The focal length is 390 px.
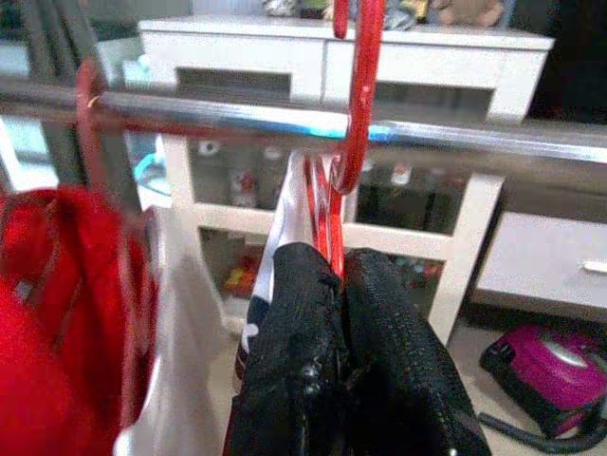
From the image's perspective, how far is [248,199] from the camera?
935 millimetres

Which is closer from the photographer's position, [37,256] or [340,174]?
[340,174]

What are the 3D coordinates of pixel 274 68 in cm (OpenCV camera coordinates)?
(-5.3, -28.6, 69.9)

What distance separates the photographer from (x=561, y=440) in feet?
3.074

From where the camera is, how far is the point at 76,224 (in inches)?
11.35

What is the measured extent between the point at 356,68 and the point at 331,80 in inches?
26.35

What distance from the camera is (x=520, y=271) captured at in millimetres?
840

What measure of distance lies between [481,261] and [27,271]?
2.802 ft

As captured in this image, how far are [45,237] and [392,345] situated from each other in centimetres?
28.7

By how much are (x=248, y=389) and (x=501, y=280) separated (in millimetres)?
926

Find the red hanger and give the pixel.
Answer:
[360, 113]

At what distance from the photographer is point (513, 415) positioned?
993 millimetres

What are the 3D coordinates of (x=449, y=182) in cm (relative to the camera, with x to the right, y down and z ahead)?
(30.3, -8.7, 79.1)

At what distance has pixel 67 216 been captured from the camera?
286 millimetres

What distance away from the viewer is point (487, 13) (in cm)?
90.3

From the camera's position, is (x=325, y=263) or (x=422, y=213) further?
(x=422, y=213)

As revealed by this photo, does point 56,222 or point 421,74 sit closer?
point 56,222

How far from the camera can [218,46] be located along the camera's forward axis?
694mm
